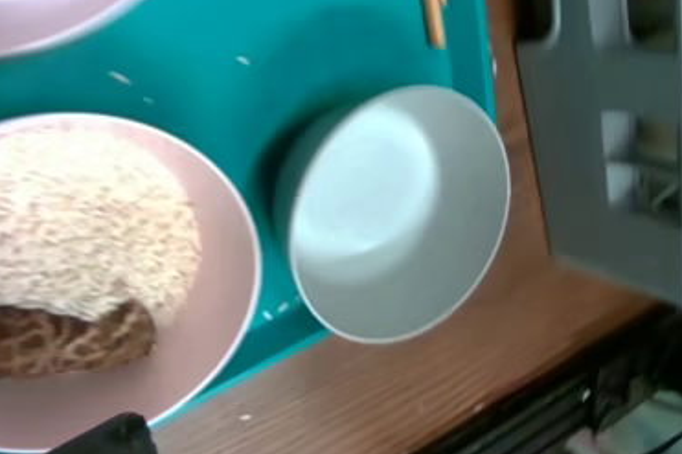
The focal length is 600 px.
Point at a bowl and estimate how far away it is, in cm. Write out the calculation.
Location: (392, 188)
Endpoints: (287, 252), (509, 178)
Apparent size = √((509 − 287)² + (252 − 178)²) = 234 px
Real size ≈ 11.4 cm
Distance from the camera = focal length × real size / apparent size = 600 × 11.4 / 234 = 29.2 cm
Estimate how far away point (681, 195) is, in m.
0.313
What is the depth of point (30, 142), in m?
0.204
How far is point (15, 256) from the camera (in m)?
0.208
